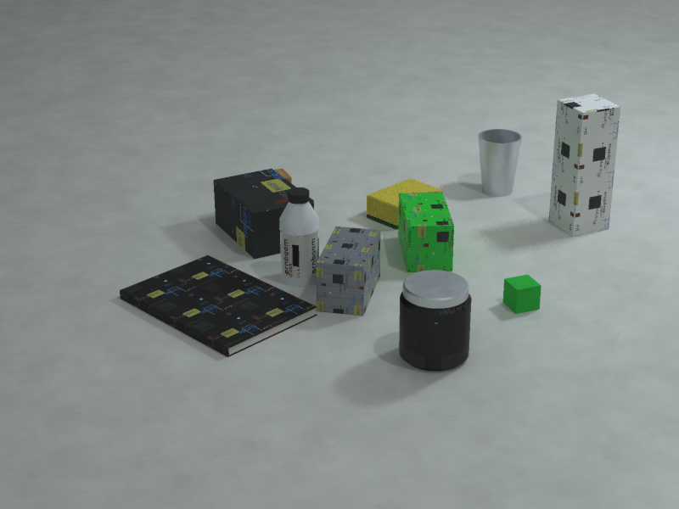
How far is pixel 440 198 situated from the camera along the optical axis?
187.9 cm

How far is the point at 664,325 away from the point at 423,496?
51.0cm

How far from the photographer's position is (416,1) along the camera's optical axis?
3.25 metres

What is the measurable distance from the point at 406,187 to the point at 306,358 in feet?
1.62

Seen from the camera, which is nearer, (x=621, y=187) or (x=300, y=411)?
(x=300, y=411)

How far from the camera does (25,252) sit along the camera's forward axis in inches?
74.51

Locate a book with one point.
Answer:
(218, 304)

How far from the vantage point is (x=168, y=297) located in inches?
68.01

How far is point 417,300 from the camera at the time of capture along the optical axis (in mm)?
1534

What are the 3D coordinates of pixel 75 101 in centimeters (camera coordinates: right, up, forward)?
(-53.6, 31.0, 253.6)

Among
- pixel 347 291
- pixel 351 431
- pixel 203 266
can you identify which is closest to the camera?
pixel 351 431

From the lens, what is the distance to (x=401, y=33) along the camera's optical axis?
297.7 cm

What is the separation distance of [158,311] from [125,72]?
1.14 m

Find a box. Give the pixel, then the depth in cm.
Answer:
[583,164], 188.2 cm

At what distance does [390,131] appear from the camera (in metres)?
2.36

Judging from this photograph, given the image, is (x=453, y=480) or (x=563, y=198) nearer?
(x=453, y=480)

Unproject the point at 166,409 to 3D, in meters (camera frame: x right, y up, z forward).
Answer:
(-0.206, -0.185, 1.495)

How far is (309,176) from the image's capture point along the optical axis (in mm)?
2160

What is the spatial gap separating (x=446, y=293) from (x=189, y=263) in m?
0.45
